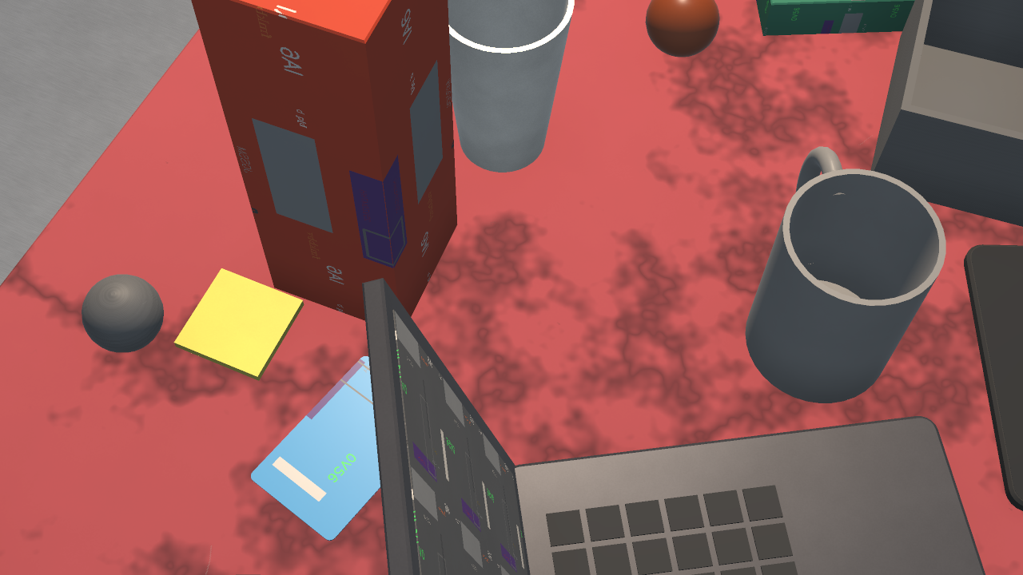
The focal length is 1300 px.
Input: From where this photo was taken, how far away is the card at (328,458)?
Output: Looks like 637 mm.
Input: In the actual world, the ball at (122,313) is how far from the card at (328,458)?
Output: Just about 123 mm.
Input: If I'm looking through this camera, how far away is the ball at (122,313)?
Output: About 635 mm from the camera.
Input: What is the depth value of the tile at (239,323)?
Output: 669 mm, roughly.
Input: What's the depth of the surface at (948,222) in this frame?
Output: Its depth is about 712 mm.
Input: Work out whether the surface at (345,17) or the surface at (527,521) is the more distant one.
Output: The surface at (527,521), by depth.
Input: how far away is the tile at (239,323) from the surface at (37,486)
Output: The distance is about 126 mm.
